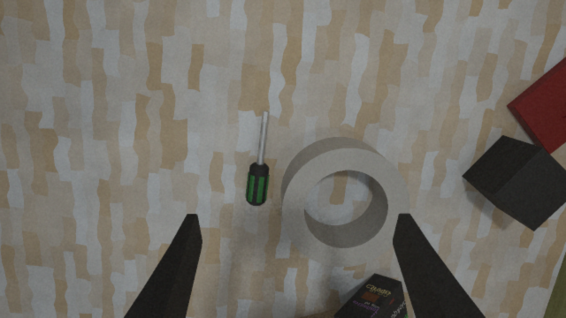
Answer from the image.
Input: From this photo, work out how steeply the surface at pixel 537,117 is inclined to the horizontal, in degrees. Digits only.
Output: 0
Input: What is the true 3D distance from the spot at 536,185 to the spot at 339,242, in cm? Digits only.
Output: 17.9
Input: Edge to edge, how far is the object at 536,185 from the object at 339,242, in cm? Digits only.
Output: 7.2
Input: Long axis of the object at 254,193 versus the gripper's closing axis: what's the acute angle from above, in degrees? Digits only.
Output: 82
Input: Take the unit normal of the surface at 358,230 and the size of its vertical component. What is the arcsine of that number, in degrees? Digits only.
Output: 0
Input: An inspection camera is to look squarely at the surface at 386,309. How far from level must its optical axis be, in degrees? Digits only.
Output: 48
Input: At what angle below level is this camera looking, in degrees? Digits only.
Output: 75
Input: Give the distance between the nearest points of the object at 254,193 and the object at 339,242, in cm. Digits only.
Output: 1.3
